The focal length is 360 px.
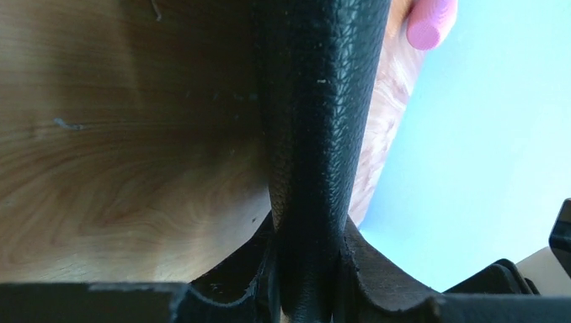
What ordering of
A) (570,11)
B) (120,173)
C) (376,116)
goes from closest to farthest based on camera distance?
(120,173), (376,116), (570,11)

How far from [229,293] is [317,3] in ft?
0.174

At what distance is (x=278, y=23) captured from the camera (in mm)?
55

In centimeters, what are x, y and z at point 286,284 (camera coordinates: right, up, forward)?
(0.0, -3.6, 10.6)

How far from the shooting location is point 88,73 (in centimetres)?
8.3

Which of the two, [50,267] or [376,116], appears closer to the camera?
[50,267]

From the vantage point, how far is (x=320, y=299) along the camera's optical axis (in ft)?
0.355

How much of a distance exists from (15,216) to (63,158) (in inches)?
0.59

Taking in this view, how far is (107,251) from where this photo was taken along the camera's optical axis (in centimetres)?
10.7

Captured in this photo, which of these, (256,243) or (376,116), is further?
(376,116)

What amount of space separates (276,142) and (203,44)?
0.181 ft

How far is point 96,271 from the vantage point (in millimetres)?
107

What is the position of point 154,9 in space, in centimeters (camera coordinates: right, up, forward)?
(-3.1, 3.7, 9.2)

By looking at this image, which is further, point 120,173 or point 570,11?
point 570,11

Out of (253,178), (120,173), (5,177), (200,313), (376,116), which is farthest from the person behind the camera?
(376,116)

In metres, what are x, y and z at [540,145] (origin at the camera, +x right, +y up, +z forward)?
(0.457, 0.030, 0.617)

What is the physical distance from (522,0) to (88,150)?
75.1 cm

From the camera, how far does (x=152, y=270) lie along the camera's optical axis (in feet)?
0.430

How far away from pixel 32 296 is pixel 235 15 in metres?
0.105

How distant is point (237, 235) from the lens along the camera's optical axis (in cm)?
18.6

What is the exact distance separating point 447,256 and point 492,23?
0.444 m

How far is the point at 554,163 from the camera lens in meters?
0.610

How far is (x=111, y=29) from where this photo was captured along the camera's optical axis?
0.274 feet
